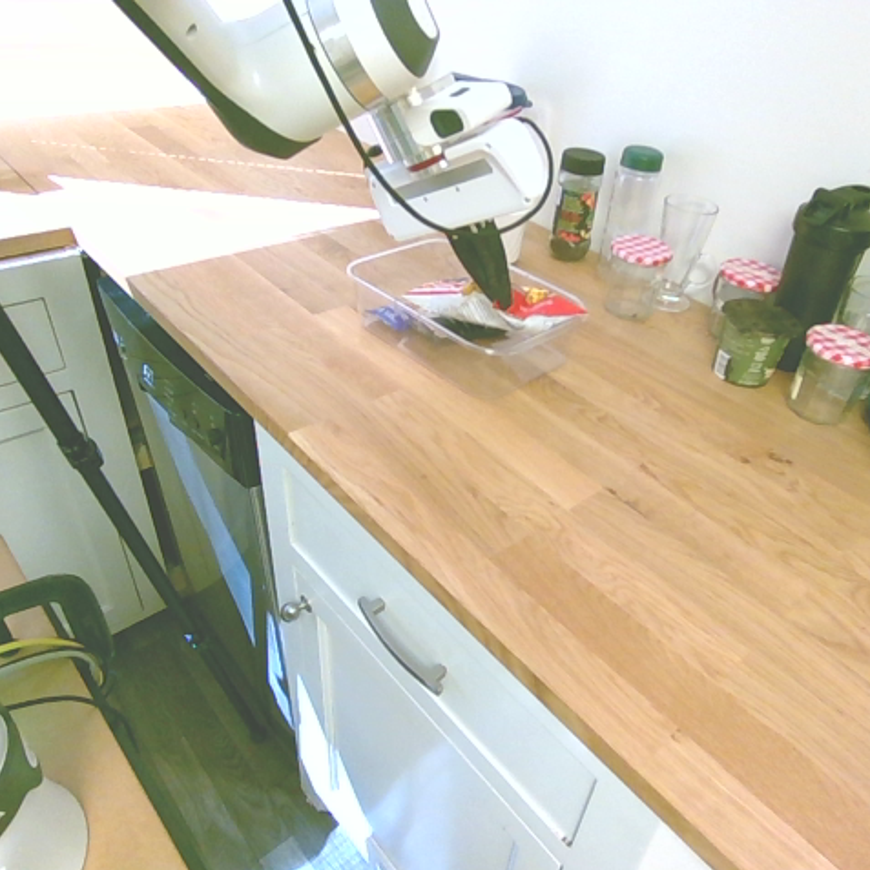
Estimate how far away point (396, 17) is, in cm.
50.2
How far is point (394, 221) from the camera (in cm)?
73.5
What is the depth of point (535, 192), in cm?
62.2
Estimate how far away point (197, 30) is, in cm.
46.0
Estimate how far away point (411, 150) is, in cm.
63.1
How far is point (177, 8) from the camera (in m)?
0.44
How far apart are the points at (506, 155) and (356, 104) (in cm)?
13.0
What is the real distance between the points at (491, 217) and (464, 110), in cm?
12.0
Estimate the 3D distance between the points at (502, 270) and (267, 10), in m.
0.30
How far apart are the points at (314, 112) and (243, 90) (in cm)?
5.2
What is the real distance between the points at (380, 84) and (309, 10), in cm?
6.7
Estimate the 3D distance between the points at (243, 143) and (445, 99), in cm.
17.4
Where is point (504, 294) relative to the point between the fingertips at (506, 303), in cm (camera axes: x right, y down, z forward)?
-0.2, -0.6, -1.7
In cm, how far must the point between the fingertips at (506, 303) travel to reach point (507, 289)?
1.9
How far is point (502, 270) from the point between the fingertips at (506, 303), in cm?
3.9
